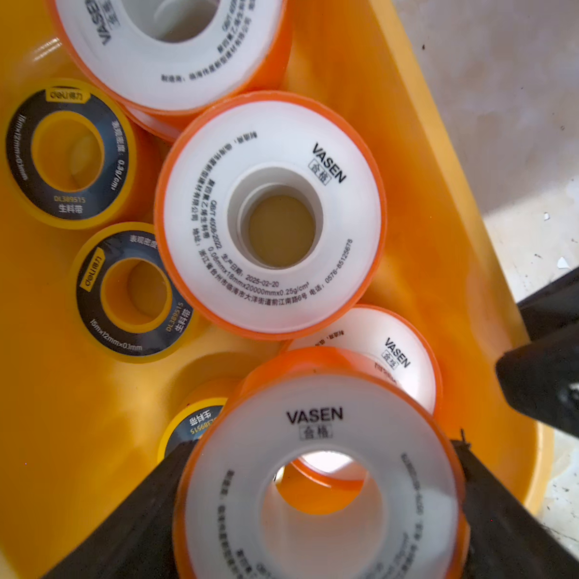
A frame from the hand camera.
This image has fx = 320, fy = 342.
Q: Confirm or deny: the orange sealing tape roll seen at (249, 175) is wider than 2.8 centimetres. Answer yes or no.
A: yes
